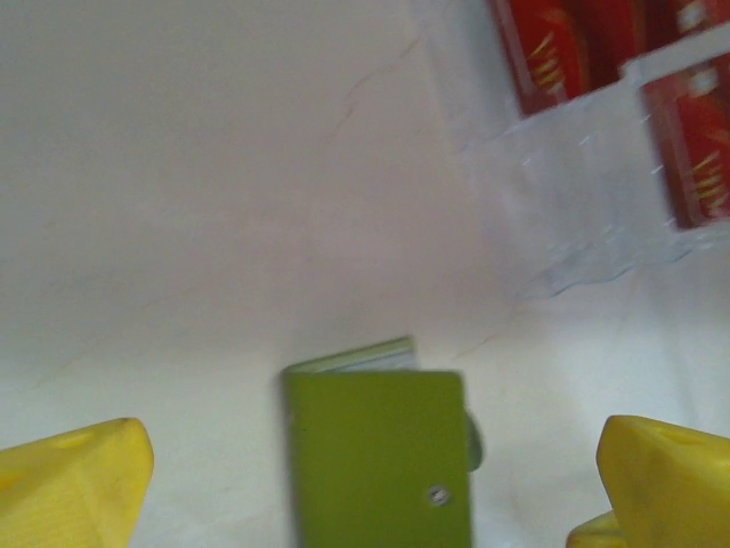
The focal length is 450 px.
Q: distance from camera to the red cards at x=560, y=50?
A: 9.3 inches or so.
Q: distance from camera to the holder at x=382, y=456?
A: 7.5 inches or so.
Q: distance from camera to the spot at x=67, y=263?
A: 6.7 inches or so.
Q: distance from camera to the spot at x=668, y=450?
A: 2.9 inches or so.
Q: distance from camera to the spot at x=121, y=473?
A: 3.3 inches or so.
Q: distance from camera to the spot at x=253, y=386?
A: 8.0 inches or so.
